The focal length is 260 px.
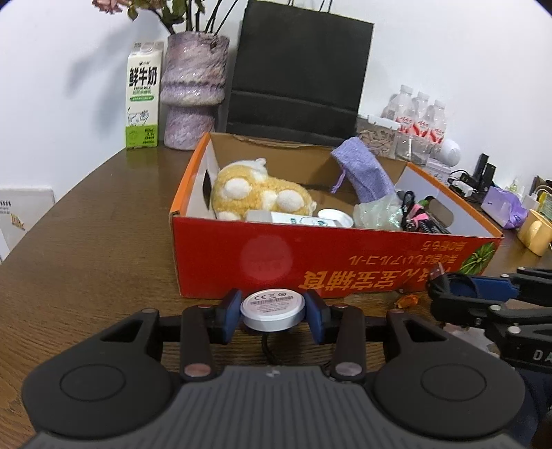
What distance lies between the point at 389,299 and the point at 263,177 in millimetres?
167

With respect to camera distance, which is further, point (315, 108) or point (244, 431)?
point (315, 108)

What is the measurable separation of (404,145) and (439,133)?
0.565 feet

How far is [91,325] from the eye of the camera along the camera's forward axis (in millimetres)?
140

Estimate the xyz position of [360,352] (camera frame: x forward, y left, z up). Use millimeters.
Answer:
(66, -25, -35)

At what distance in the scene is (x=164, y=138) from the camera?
489 millimetres

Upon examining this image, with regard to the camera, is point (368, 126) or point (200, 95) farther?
point (368, 126)

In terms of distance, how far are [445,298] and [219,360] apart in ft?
0.511

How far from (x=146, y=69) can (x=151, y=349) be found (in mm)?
528

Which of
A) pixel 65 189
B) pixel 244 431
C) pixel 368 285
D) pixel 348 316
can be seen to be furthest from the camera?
pixel 65 189

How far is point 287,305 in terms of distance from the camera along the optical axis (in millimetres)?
128

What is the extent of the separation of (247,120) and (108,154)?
40.5cm

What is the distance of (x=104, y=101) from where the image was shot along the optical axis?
1.602ft

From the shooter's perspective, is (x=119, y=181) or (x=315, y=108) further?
(x=315, y=108)

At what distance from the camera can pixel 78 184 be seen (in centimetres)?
31.0

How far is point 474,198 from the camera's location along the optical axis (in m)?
0.580

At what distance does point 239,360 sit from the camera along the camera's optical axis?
14.7 centimetres

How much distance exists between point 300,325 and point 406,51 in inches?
27.27

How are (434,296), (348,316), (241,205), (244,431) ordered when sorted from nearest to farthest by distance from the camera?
(244,431) < (348,316) < (434,296) < (241,205)

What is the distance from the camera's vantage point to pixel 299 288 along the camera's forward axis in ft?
0.608

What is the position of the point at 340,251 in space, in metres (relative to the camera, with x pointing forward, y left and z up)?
(0.169, -0.044, -0.014)

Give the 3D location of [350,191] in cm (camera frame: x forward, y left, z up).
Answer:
(39.5, -12.1, 6.3)

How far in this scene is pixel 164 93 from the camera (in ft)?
1.369
